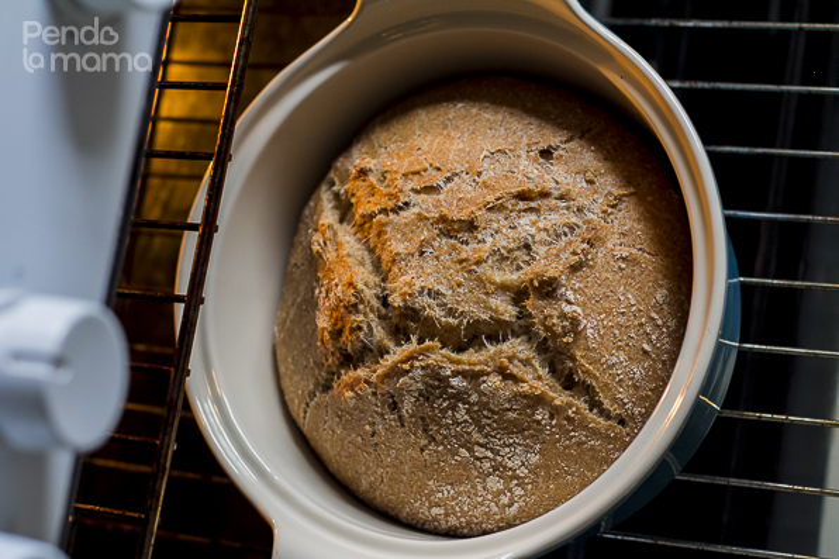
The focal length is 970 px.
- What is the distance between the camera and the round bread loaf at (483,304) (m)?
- Approximately 0.406 metres.
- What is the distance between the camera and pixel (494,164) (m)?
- Approximately 0.425 metres.
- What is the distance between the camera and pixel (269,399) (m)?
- Approximately 0.462 metres.
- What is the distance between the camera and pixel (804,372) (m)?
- Approximately 0.488 metres.
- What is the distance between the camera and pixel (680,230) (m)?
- Approximately 0.415 metres.
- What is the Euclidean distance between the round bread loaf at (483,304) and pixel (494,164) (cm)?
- Approximately 6.5 centimetres.
